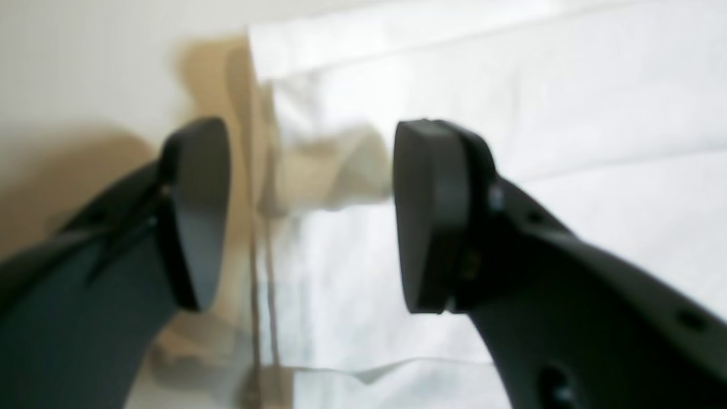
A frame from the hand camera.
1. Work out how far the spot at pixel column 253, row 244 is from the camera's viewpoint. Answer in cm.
The range from the camera to the spot at pixel column 253, row 244 is 16.7 cm.
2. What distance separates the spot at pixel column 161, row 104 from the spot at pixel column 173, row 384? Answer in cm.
The straight-line distance between the spot at pixel column 161, row 104 and the spot at pixel column 173, row 384 is 10.9 cm.
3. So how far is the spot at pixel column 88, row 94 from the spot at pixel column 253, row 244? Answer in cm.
Straight-line distance, the spot at pixel column 88, row 94 to the spot at pixel column 253, row 244: 8.0 cm.
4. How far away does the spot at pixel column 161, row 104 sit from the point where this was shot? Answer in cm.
In this image, the depth of the spot at pixel column 161, row 104 is roughly 15.4 cm.
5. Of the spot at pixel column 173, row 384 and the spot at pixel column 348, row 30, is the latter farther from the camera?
Nope.
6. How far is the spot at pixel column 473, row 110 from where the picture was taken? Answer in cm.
The spot at pixel column 473, row 110 sits 15.6 cm from the camera.
